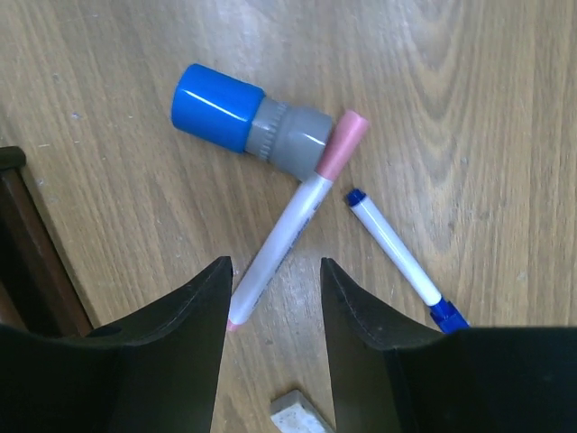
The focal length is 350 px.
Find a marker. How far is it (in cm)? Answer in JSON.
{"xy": [352, 126], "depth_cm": 14.9}
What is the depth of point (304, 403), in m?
0.200
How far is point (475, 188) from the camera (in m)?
0.169
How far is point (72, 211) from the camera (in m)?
0.174
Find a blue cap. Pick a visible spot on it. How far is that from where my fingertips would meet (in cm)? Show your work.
Where the fingertips would meet: pixel (275, 265), depth ≈ 14.9 cm
Blue cap: pixel (215, 105), depth ≈ 13.3 cm
Forward = object depth − fingertip depth = 13.3 − 14.9 = -1.6 cm
Right of the fingertips ≈ -2.2 cm
Down from the fingertips ≈ -6.2 cm
Distance = √(forward² + right² + down²) = √((-1.6)² + (-2.2)² + (-6.2)²) = 6.8 cm
